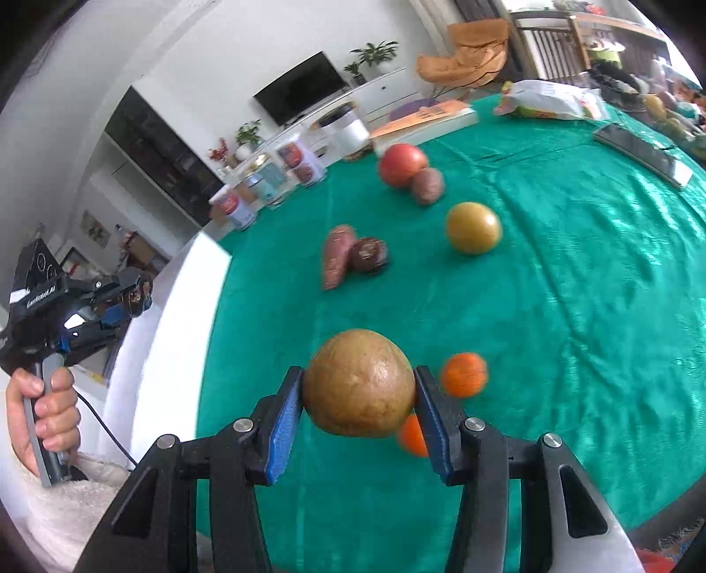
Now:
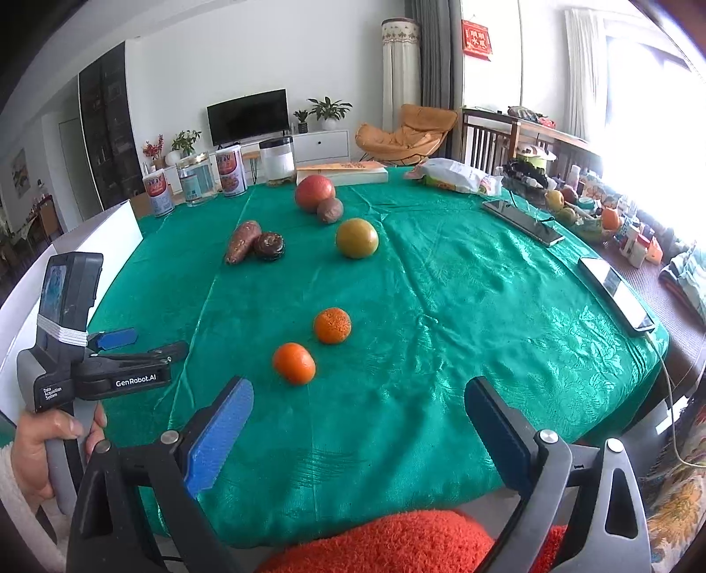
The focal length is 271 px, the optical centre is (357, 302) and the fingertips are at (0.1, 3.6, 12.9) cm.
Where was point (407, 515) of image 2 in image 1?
out of view
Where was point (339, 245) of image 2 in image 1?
[452, 241]
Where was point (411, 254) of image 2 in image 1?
[541, 235]
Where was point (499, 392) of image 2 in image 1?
[638, 444]
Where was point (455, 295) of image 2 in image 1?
[601, 297]
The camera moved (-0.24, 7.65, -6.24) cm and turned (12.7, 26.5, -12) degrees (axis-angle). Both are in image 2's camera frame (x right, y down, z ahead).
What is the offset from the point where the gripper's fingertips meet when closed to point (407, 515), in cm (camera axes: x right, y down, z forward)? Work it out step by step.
Match in image 1: out of view, so can't triangulate
Depth ≈ 12.0 cm
Right of the camera ≈ 2.9 cm
Down from the camera ≈ 12.4 cm
Offset = (right, down, depth) − fingertips = (2.9, 12.4, 12.0) − (0.1, 3.6, 12.9) = (2.8, 8.8, -0.9) cm
Would closing now pinch that exact spot? no
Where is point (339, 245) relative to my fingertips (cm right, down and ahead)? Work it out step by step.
Match in image 1: (452, 241)
Lens distortion: small
Corrected for the turn = (452, 241) rotated by (-12.7, -26.5, 12) degrees = (326, 311)
Shift in y = 311 − 245 = 66 px
Pixels from centre = 311 − 302 = 9 px
Depth = (focal length × move down − pixels from centre × move ahead) / shift = (271 × 7.65 − 9 × (-6.24)) / 66 = (2073.15 − (-56.16)) / 66 = 2129.31 / 66 = 32.3 cm
Right of the camera ≈ -2.1 cm
Down from the camera ≈ -7.0 cm
Offset = (right, down, depth) − fingertips = (-2.1, -7.0, 32.3) − (0.1, 3.6, 12.9) = (-2.2, -10.6, 19.4) cm
Would closing now pinch that exact spot? no
